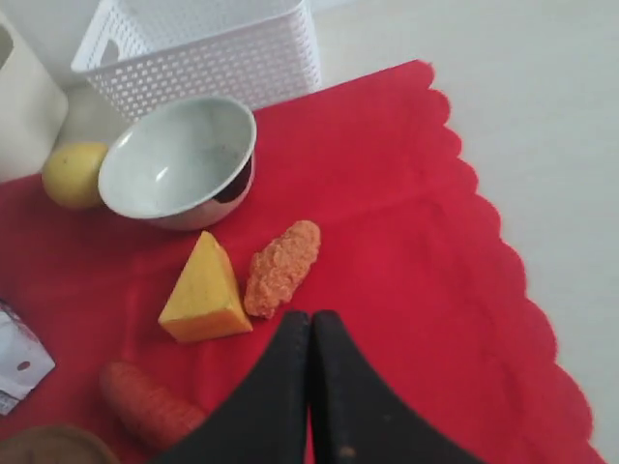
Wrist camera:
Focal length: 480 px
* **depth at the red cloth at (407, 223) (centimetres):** 32.8
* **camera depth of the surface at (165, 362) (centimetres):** 31.2
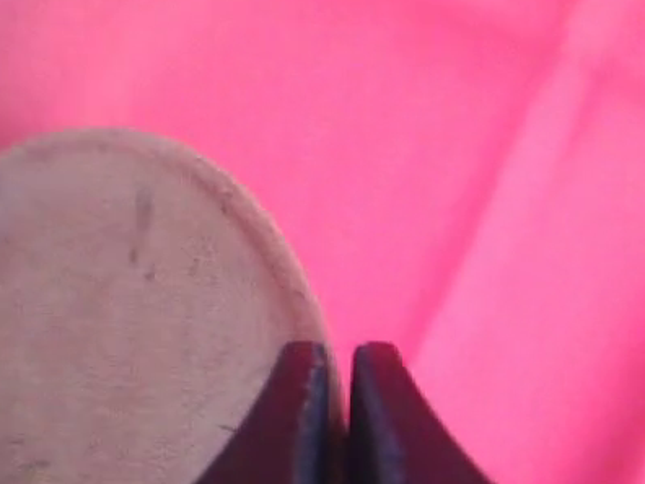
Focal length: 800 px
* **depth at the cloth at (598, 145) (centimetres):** 20.9
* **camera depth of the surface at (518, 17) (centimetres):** 21.8
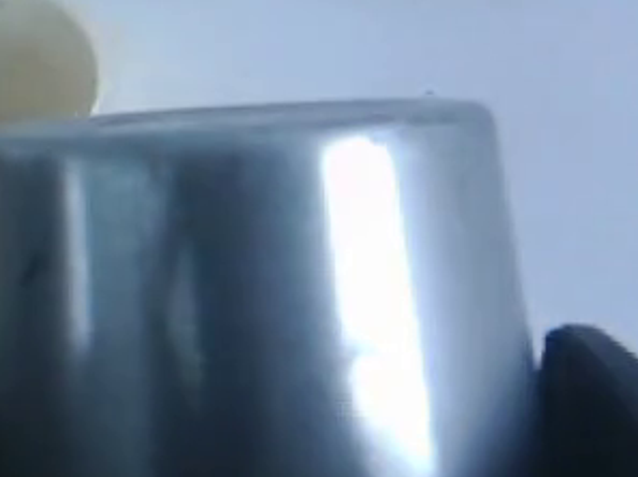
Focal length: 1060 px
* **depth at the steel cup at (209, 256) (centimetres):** 8.9
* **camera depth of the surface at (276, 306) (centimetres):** 9.0
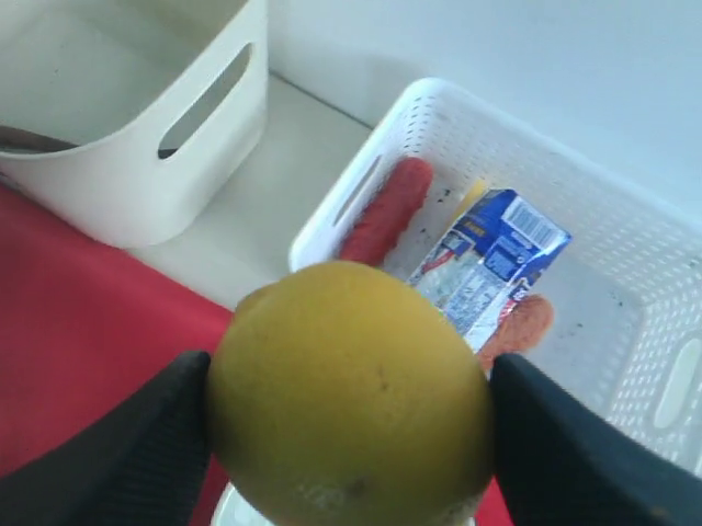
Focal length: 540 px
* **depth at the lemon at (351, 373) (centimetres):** 8.9
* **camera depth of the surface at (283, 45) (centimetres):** 37.7
